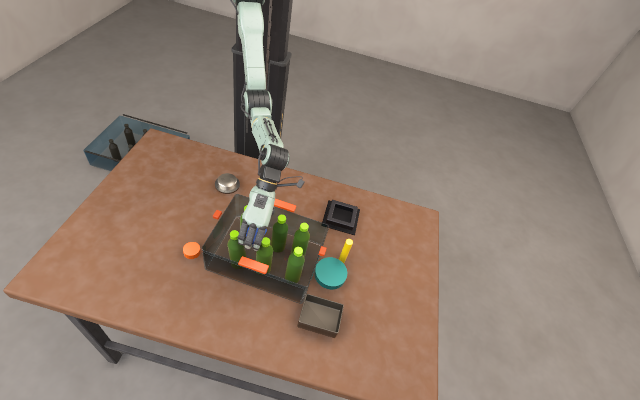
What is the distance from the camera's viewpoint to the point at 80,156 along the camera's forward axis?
2.534 m

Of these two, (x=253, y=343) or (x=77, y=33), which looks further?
(x=77, y=33)

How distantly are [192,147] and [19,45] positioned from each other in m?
2.557

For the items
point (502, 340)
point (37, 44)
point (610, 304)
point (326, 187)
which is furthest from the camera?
point (37, 44)

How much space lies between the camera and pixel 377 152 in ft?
10.214

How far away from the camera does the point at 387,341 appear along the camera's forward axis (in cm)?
117.6

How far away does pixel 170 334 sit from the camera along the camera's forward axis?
1.077m

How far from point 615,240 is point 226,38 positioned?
13.567 ft

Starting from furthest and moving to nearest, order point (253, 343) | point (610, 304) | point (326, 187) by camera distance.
point (610, 304) → point (326, 187) → point (253, 343)

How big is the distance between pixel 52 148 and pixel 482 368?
315.2cm

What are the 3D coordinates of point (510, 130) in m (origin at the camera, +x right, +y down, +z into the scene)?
(1.965, -0.717, 3.700)

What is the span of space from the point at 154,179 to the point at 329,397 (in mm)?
1348

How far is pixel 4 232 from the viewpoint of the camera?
6.829 ft

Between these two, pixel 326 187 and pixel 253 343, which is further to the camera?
pixel 326 187

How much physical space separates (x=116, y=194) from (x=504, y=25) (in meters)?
3.937

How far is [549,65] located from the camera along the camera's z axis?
3847 mm

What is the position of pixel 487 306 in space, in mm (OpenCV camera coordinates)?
(1079, 686, 2311)

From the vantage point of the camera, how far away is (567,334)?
227.8 centimetres

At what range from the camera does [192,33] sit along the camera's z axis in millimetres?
3868

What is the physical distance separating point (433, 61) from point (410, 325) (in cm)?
363.5

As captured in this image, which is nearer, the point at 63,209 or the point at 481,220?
the point at 63,209

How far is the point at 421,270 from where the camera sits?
1378mm

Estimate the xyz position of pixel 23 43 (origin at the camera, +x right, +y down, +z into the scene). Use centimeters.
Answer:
(-246.1, -129.9, 297.7)
